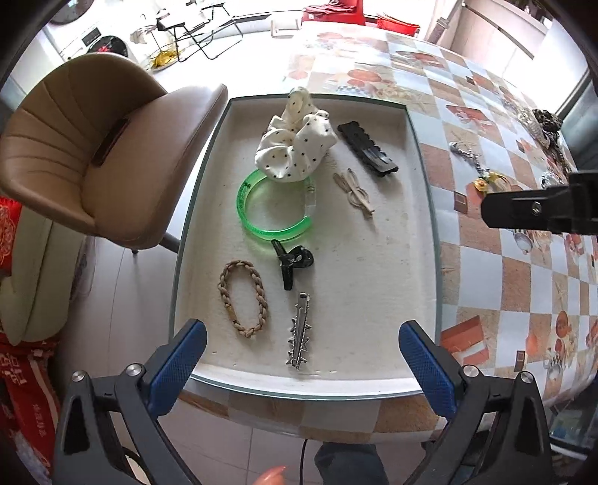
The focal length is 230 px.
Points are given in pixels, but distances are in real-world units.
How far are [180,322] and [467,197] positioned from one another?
1.054 feet

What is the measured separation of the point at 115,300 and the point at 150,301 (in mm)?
235

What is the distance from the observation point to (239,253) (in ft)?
0.663

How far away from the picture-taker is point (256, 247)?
202mm

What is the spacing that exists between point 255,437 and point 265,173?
89.9 centimetres

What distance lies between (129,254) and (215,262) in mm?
946

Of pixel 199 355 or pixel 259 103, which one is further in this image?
pixel 259 103

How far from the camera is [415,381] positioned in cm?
15.9

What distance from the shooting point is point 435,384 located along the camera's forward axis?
0.219 ft

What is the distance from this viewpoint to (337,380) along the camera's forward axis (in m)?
0.172

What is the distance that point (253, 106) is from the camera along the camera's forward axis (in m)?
0.230

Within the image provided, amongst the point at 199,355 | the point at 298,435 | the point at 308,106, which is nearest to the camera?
the point at 199,355

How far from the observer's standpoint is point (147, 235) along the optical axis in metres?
0.378

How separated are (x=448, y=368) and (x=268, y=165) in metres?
0.196

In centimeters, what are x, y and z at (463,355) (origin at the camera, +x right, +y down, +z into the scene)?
(15.8, 9.9, 16.9)

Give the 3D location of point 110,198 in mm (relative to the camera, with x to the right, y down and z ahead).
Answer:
(-447, -132, 390)

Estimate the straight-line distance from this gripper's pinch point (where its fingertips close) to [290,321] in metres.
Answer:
0.059

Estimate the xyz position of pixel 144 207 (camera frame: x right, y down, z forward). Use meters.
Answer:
(-0.312, -0.093, 0.374)

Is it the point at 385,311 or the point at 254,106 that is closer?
the point at 385,311

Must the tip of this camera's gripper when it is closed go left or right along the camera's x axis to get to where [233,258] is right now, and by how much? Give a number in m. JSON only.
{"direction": "left", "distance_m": 0.061}

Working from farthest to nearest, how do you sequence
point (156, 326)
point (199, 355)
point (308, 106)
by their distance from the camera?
point (156, 326) → point (308, 106) → point (199, 355)

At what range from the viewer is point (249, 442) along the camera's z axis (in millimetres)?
648

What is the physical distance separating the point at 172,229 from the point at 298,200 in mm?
813

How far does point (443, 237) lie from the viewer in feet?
0.661

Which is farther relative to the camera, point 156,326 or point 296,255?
point 156,326

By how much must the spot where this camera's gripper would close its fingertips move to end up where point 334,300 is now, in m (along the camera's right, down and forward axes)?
(0.027, 0.003, 0.057)

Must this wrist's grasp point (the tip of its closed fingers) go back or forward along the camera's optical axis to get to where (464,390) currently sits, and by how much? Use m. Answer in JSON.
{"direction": "back", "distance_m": 0.075}
